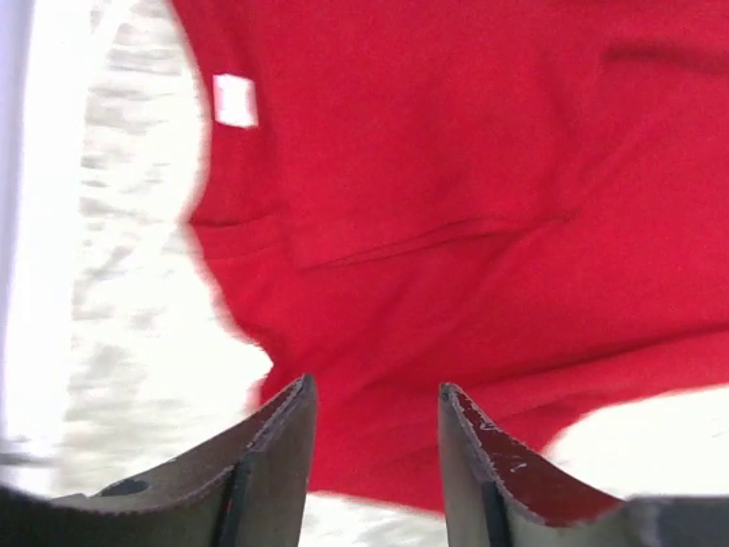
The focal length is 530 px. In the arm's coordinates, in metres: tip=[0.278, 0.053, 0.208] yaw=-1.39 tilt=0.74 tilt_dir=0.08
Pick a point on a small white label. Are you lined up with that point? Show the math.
Small white label: at (234, 91)
Going straight down, the gripper lands at: (363, 313)
Error right in the picture ≈ -0.077 m
Error up in the picture ≈ 0.132 m
Picture right, in the arm's axes = (cos(yaw), sin(yaw)) = (cos(-1.39), sin(-1.39)) = (0.180, -0.984)
Picture up, in the arm's axes = (-sin(yaw), cos(yaw)) = (0.984, 0.180)
Move = error right * picture right + error up * picture up = -0.077 * (0.180, -0.984) + 0.132 * (0.984, 0.180) = (0.116, 0.100) m
New position = tip + move = (0.278, 0.053) + (0.116, 0.100) = (0.394, 0.153) m
Length of the move = sqrt(0.116^2 + 0.100^2) = 0.153 m
Lined up (within 0.02 m)? 0.153 >= 0.02, so no
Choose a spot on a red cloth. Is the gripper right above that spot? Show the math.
Red cloth: at (558, 207)
Going straight down, the gripper lands at: (363, 313)
Error right in the picture ≈ 0.123 m
Error up in the picture ≈ 0.069 m
Picture right, in the arm's axes = (cos(yaw), sin(yaw)) = (cos(-1.39), sin(-1.39)) = (0.180, -0.984)
Picture up, in the arm's axes = (-sin(yaw), cos(yaw)) = (0.984, 0.180)
Move = error right * picture right + error up * picture up = 0.123 * (0.180, -0.984) + 0.069 * (0.984, 0.180) = (0.090, -0.109) m
New position = tip + move = (0.278, 0.053) + (0.090, -0.109) = (0.368, -0.056) m
Length of the move = sqrt(0.090^2 + (-0.109)^2) = 0.141 m
Lined up (within 0.02 m)? 0.141 >= 0.02, so no
